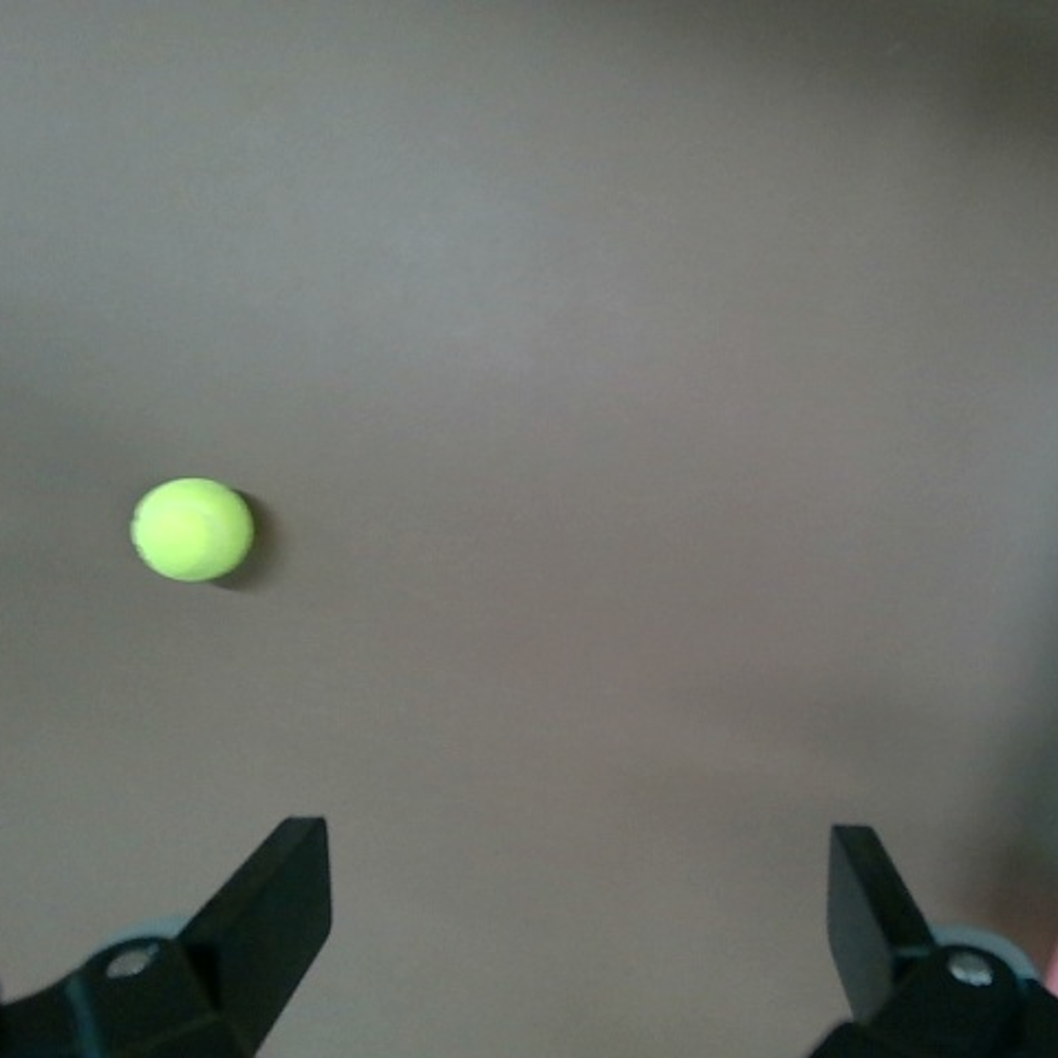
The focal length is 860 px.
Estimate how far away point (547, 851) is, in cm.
59.2
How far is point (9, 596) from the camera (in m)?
0.592
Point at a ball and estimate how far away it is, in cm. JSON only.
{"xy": [192, 530], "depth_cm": 50.8}
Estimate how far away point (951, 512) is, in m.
0.560
